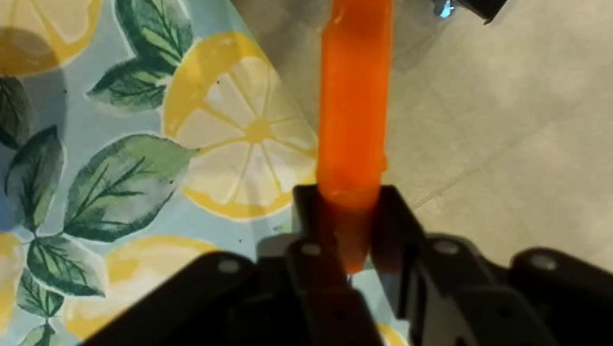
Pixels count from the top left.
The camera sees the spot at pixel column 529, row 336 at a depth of 9.7 cm.
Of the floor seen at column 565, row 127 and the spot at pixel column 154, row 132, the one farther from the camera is the floor seen at column 565, row 127.
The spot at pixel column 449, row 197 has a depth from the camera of 103.1 cm.
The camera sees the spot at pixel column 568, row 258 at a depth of 12.8 cm.
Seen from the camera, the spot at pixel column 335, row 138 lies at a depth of 15.3 cm.
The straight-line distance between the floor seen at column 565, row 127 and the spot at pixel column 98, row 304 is 94.1 cm.
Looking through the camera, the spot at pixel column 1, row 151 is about 23.6 cm away.
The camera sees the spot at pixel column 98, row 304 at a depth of 24.7 cm.
